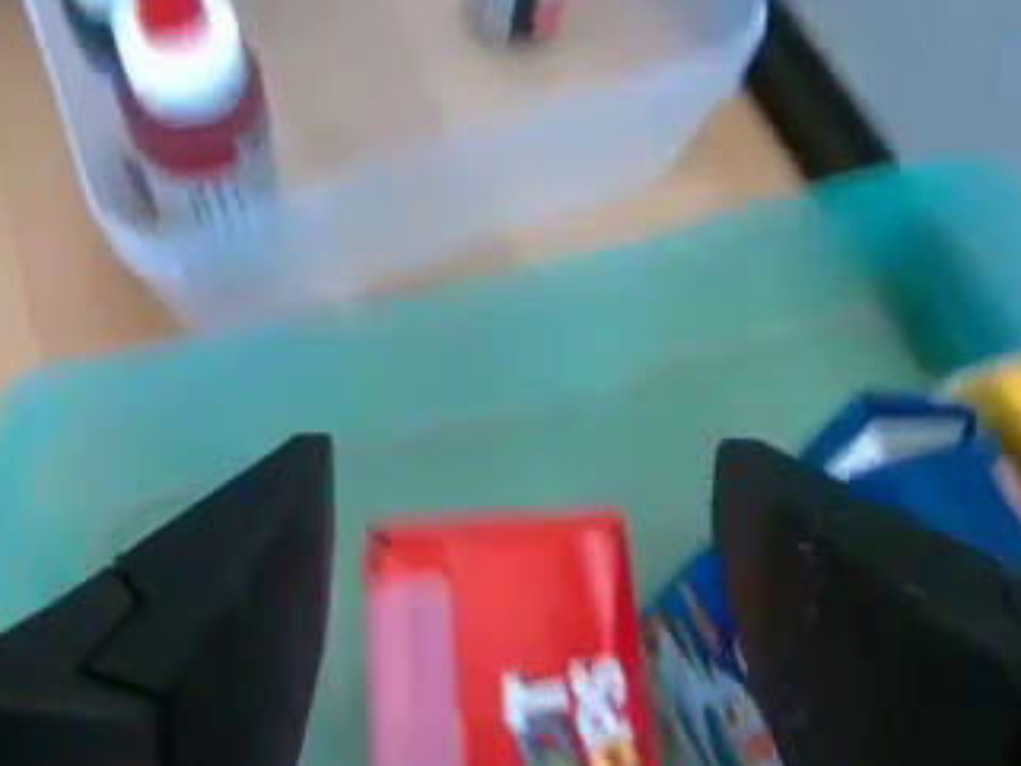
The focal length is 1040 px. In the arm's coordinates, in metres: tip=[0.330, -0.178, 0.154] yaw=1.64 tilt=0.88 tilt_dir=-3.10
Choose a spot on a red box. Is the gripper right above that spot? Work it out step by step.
Red box: at (523, 700)
Going straight down, the gripper lands at: (505, 583)
Offset right in the image ≈ 0.002 m
Offset up in the image ≈ -0.015 m
Image right, in the arm's axes = (cos(yaw), sin(yaw)) = (cos(1.64), sin(1.64)) = (-0.069, 0.998)
Image up, in the arm's axes = (-sin(yaw), cos(yaw)) = (-0.998, -0.069)
Move = offset right · image right + offset up · image up = 0.002 · (-0.069, 0.998) + (-0.015) · (-0.998, -0.069) = (0.015, 0.003) m
Target = tip + move = (0.330, -0.178) + (0.015, 0.003) = (0.345, -0.175) m
Distance to move = √(0.015² + 0.003²) = 0.015 m
Lined up (within 0.02 m)? 0.015 < 0.02, so yes
